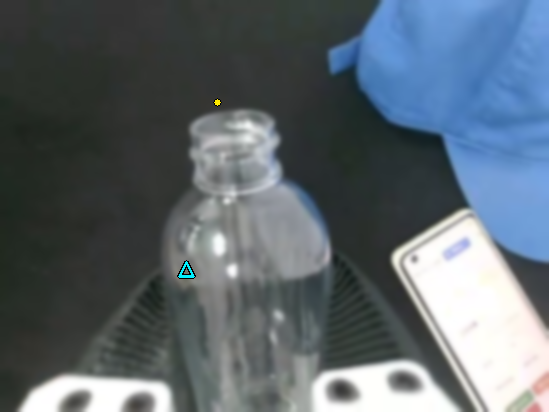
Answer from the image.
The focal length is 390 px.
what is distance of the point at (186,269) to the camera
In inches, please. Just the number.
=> 4.3
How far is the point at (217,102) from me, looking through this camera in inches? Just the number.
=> 10.2
